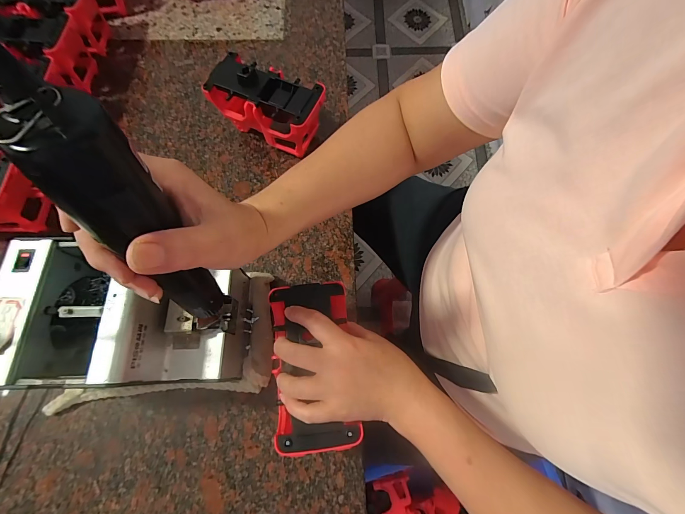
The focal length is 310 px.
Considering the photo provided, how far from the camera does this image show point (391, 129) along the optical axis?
0.296m

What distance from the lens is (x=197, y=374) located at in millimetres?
299

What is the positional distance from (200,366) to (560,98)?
355 mm

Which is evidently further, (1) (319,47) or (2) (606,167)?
(1) (319,47)

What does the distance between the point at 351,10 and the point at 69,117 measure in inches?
77.16

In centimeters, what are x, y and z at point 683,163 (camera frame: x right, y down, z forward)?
(15.1, -4.1, 13.7)

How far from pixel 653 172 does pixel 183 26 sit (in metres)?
0.736

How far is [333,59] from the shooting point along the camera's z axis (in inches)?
22.23

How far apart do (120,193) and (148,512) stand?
0.377 m

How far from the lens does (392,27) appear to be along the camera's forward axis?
157.5 cm

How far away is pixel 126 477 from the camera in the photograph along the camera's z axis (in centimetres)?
34.1

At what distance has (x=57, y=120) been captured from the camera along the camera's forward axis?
0.107 m

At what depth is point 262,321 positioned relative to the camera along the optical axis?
37.7 centimetres

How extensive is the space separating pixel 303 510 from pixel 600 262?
0.363m

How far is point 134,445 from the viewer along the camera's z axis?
352mm

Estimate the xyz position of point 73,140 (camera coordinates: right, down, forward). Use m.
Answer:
(-0.095, -0.041, 0.109)

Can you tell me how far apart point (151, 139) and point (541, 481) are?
643 millimetres

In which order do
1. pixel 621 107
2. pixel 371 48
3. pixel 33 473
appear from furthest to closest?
pixel 371 48, pixel 33 473, pixel 621 107

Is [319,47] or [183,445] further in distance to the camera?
[319,47]

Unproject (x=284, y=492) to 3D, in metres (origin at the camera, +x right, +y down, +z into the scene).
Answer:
(-0.063, 0.257, 0.337)

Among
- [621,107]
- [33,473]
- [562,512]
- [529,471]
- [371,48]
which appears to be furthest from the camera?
[371,48]

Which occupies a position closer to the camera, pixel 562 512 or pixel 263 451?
pixel 562 512

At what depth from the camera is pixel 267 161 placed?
484 mm
